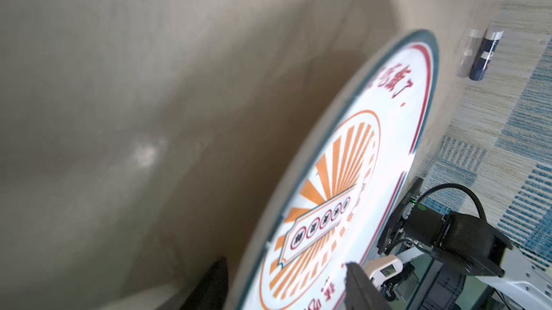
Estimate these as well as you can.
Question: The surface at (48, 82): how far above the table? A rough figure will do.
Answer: Approximately 0 mm

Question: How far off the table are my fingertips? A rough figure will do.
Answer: Approximately 19 mm

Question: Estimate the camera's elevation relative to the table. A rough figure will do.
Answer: Approximately 55 mm

